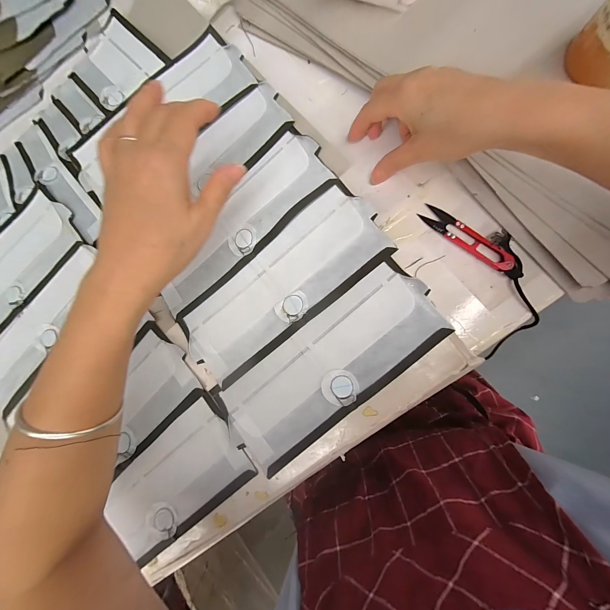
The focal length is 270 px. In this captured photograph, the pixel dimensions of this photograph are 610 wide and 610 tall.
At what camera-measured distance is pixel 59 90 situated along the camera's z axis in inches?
14.59

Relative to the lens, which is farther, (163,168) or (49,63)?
(49,63)

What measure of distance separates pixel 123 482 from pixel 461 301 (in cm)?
41.3

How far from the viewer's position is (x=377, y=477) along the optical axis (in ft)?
0.90

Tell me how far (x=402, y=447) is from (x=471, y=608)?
0.455ft

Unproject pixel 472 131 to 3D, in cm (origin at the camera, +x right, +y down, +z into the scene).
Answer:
(13.2, -13.6, 20.9)

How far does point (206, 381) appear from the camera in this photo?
29.2 centimetres

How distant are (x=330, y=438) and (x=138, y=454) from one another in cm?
21.4

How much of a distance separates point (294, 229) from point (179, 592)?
0.48 metres

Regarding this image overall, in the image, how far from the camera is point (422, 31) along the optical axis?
28.4 centimetres

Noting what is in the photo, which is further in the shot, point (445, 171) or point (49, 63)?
point (49, 63)

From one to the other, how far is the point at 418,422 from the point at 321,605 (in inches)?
9.94

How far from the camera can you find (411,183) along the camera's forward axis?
0.29 metres

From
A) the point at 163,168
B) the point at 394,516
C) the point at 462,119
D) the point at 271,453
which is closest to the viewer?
the point at 163,168

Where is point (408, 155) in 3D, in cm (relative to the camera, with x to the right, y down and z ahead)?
(9.8, -14.1, 25.1)

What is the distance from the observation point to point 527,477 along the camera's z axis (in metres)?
0.21

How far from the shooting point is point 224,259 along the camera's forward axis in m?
0.30

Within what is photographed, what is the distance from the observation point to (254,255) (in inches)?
11.43

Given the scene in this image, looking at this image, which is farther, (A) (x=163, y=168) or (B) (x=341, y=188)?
(B) (x=341, y=188)

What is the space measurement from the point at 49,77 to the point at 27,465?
1.663 feet

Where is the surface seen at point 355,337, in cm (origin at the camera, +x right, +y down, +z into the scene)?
(5.1, 3.2, 26.7)

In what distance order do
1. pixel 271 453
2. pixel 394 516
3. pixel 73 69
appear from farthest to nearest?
pixel 73 69 → pixel 271 453 → pixel 394 516

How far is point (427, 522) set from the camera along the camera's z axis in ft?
0.69
